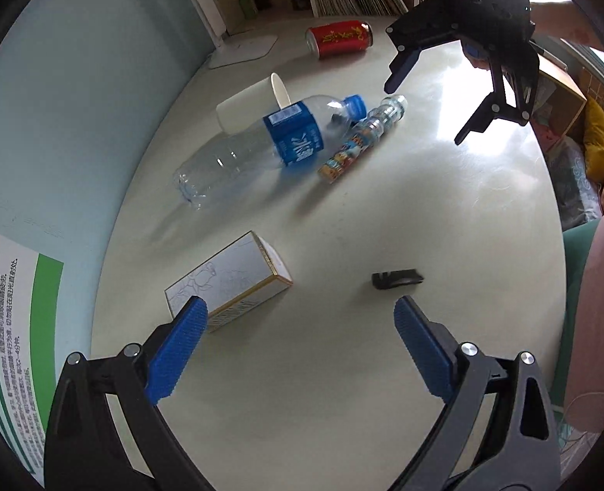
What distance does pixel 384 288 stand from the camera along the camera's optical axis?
20.3cm

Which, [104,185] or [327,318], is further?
[104,185]

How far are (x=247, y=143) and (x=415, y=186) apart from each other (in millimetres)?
207

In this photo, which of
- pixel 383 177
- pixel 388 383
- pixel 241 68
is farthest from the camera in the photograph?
pixel 241 68

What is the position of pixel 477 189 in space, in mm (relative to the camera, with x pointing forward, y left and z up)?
(213, -201, 63)

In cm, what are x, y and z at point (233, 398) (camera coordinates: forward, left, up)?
(19.4, 6.7, -15.1)

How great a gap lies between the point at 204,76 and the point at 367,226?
0.477 meters

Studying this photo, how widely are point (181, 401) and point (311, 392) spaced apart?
0.149 meters

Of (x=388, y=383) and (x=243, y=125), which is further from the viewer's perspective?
(x=243, y=125)

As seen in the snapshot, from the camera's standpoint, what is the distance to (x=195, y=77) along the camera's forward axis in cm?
40.1

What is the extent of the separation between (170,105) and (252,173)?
1.080 feet

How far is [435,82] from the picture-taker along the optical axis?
0.271m

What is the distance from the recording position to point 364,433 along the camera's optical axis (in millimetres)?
163

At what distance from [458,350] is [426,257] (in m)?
0.159

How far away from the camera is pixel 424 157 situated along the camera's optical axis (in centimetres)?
23.7

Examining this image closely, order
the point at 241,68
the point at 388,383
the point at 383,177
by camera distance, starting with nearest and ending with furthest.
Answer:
the point at 388,383 < the point at 383,177 < the point at 241,68

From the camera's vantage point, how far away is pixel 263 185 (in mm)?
267

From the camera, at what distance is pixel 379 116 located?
239 mm

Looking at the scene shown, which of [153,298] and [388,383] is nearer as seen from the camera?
[388,383]

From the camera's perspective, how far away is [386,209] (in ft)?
0.750

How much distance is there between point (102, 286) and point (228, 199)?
0.832 ft

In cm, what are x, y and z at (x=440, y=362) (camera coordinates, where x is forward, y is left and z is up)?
(6.3, -4.7, -4.0)

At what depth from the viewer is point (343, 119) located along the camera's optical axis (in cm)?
23.6
